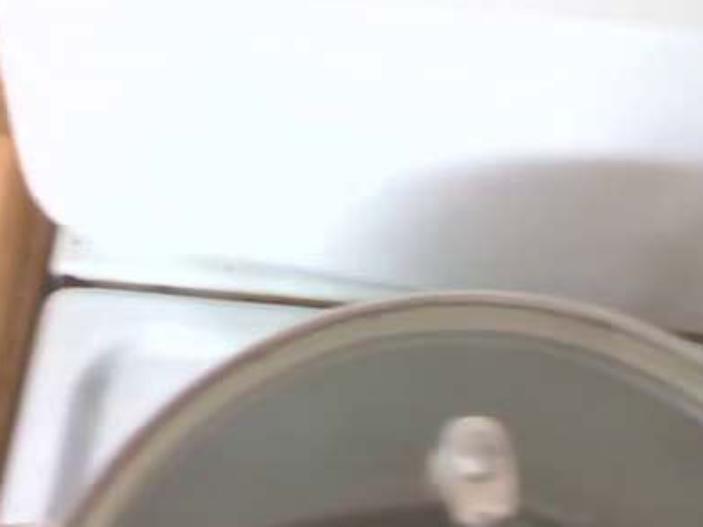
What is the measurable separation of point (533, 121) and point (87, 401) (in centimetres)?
15.0

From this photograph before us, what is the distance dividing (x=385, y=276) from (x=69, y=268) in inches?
3.77

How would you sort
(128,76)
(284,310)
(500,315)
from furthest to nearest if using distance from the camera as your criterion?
(284,310) → (128,76) → (500,315)

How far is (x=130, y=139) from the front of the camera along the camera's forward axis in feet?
0.924

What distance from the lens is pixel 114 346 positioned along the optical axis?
318 millimetres

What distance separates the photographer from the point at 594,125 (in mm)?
264

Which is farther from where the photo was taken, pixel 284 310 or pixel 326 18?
pixel 284 310

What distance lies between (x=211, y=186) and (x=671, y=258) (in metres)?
0.126

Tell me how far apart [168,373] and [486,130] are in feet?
0.391

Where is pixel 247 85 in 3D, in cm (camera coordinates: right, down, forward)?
(-2.5, -4.3, 26.3)

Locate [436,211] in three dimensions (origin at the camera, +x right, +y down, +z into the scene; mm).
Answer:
(23, -14, 293)

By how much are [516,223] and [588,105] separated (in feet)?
0.149

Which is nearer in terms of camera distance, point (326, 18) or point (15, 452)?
point (326, 18)

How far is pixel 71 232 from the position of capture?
32.3 cm

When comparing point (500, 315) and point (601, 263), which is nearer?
point (500, 315)

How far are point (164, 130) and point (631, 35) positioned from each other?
11.6 cm

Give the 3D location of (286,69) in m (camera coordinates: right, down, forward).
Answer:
(-0.015, -0.046, 0.257)

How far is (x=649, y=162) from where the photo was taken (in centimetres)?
27.2

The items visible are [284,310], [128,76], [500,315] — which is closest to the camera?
[500,315]

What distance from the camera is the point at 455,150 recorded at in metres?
0.274

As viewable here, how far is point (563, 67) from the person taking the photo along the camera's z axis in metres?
0.251

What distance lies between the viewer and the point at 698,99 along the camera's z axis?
25.6cm

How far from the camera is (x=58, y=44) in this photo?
0.259 metres
